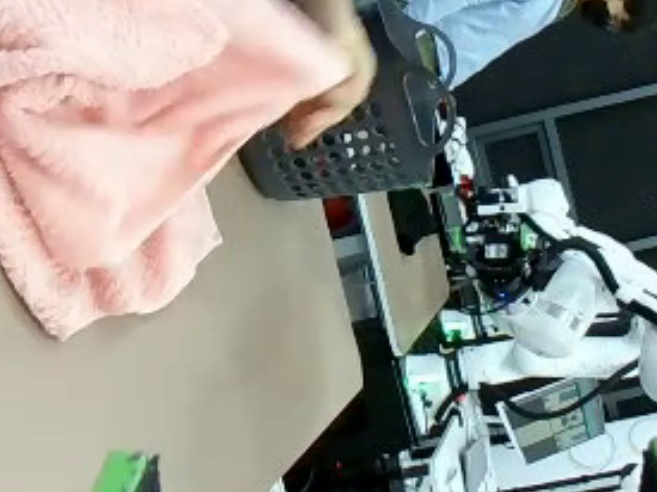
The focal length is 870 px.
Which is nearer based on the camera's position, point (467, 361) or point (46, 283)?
point (46, 283)

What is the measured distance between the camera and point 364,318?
7.452 ft

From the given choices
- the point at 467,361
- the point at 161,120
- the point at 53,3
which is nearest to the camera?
the point at 53,3

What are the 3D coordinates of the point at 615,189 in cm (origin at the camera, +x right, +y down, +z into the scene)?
(166.7, -32.5, 485.9)

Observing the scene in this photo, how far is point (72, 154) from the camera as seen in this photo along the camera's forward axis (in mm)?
553

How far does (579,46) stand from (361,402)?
11.105 ft

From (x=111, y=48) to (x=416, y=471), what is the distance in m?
1.826

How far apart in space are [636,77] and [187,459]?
4.640 m

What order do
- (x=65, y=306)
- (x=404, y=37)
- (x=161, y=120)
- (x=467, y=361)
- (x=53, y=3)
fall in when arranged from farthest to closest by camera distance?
(x=467, y=361), (x=404, y=37), (x=161, y=120), (x=65, y=306), (x=53, y=3)

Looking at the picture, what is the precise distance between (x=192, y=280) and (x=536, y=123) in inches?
174.73

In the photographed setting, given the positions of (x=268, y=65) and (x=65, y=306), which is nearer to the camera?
(x=65, y=306)

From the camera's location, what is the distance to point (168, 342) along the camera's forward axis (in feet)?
2.330

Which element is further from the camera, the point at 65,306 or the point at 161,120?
the point at 161,120

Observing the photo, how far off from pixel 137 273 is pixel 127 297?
0.94 inches

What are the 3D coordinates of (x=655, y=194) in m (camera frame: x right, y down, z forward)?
(1.900, -0.296, 4.795)

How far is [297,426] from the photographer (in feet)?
3.170

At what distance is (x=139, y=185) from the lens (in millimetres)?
609

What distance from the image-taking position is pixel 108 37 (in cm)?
54.6

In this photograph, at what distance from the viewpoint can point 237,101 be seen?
0.657 meters

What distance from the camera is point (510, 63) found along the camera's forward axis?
495.8 cm

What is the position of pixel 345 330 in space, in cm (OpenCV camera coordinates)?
(2.3, 12.2, 123.9)

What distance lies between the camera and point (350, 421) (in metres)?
2.190

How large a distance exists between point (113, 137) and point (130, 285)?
0.367ft
